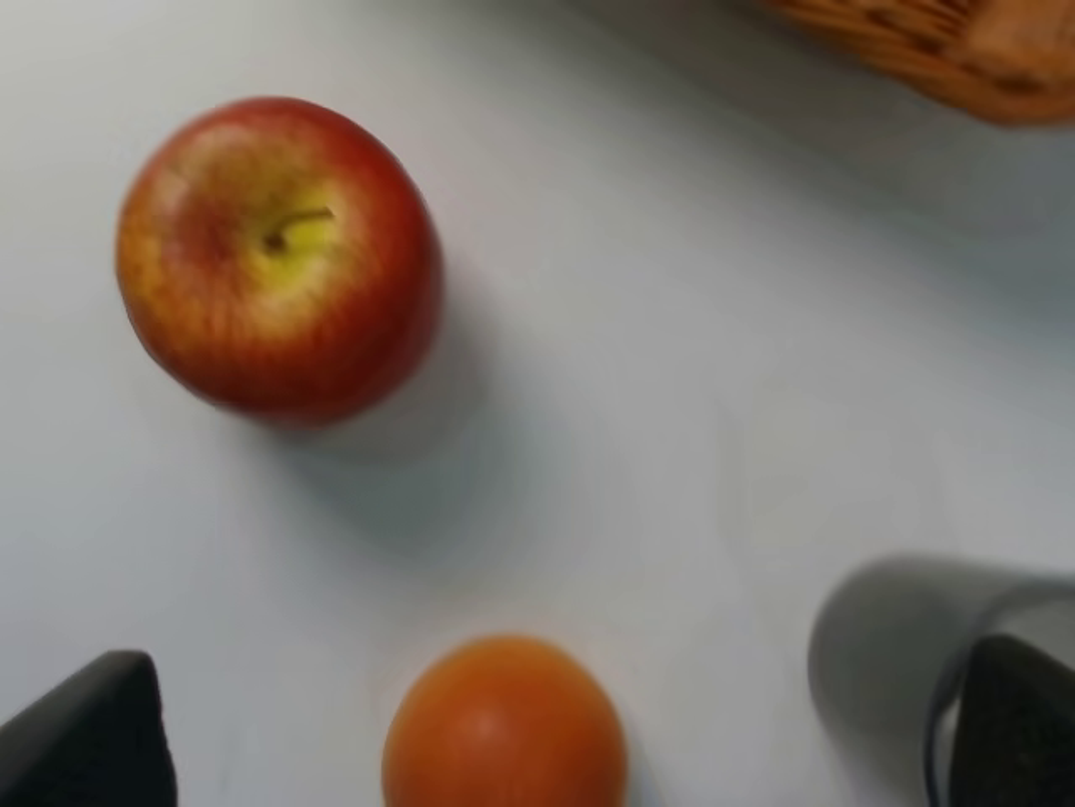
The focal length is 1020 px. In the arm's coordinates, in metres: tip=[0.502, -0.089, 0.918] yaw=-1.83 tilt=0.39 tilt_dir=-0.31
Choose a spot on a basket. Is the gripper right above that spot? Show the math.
Basket: at (941, 41)
Where the gripper would land: (513, 494)
Gap right in the image ~ 0.114 m
Gap up in the image ~ 0.127 m
Image right, in the arm's axes = (cos(yaw), sin(yaw)) = (cos(-1.83), sin(-1.83)) = (-0.256, -0.967)
Image up, in the arm's axes = (-sin(yaw), cos(yaw)) = (0.967, -0.256)
Move = gap right * image right + gap up * image up = 0.114 * (-0.256, -0.967) + 0.127 * (0.967, -0.256) = (0.094, -0.143) m
Target = tip + move = (0.502, -0.089) + (0.094, -0.143) = (0.596, -0.232) m
Distance to move = sqrt(0.094**2 + (-0.143)**2) = 0.171 m
Lined up (within 0.02 m)? 0.171 >= 0.02, so no
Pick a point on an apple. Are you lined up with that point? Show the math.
Apple: at (277, 253)
Where the gripper would land: (513, 494)
Gap right in the image ~ -0.056 m
Gap up in the image ~ 0.065 m
Image right, in the arm's axes = (cos(yaw), sin(yaw)) = (cos(-1.83), sin(-1.83)) = (-0.256, -0.967)
Image up, in the arm's axes = (-sin(yaw), cos(yaw)) = (0.967, -0.256)
Move = gap right * image right + gap up * image up = -0.056 * (-0.256, -0.967) + 0.065 * (0.967, -0.256) = (0.077, 0.038) m
Target = tip + move = (0.502, -0.089) + (0.077, 0.038) = (0.579, -0.051) m
Distance to move = sqrt(0.077**2 + 0.038**2) = 0.086 m
Lined up (within 0.02 m)? 0.086 >= 0.02, so no
